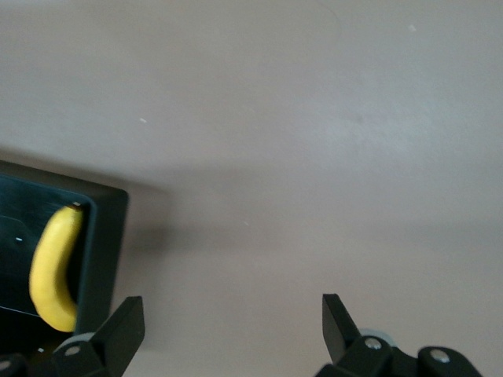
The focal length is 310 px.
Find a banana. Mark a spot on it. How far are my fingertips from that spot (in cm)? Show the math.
Where the fingertips would meet: at (233, 300), depth: about 16.4 cm
Banana: at (49, 294), depth: about 38.1 cm
Ahead = object depth - fingertip depth = 38.1 - 16.4 = 21.7 cm
Right of the fingertips: about -24.7 cm
Down from the fingertips: about 7.2 cm
Distance = sqrt(ahead^2 + right^2 + down^2) = sqrt(21.7^2 + (-24.7)^2 + 7.2^2) = 33.7 cm
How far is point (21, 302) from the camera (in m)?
0.441
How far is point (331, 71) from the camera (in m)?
0.384
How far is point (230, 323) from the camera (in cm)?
43.9
